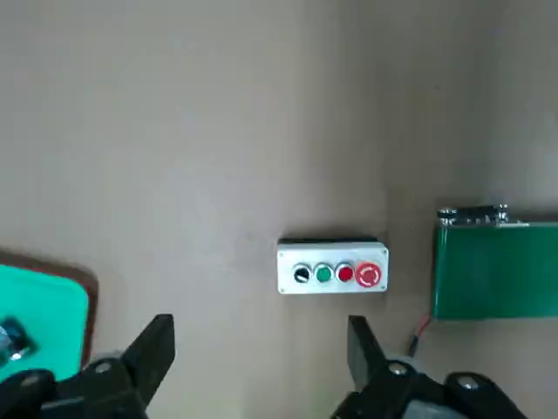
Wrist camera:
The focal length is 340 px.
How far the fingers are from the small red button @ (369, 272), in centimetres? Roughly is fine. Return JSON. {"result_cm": 38}
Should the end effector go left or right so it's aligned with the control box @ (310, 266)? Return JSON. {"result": "right"}
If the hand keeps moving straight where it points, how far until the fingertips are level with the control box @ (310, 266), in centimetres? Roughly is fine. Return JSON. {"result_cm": 36}
